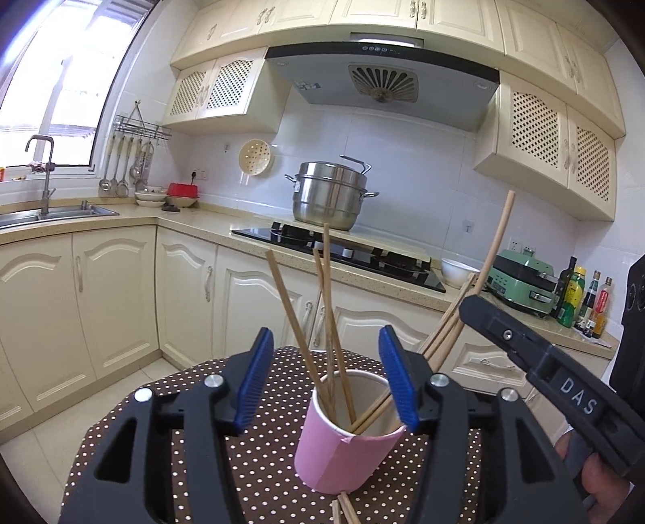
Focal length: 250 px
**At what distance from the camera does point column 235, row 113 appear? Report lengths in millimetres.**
1035 millimetres or so.

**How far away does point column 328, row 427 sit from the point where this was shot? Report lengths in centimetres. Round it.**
That's 15 centimetres.

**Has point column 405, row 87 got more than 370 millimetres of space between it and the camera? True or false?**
True.

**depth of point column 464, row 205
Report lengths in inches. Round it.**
Maybe 43 inches.

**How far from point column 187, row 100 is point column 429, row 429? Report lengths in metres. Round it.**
1.73 metres

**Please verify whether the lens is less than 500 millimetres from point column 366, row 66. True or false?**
False.

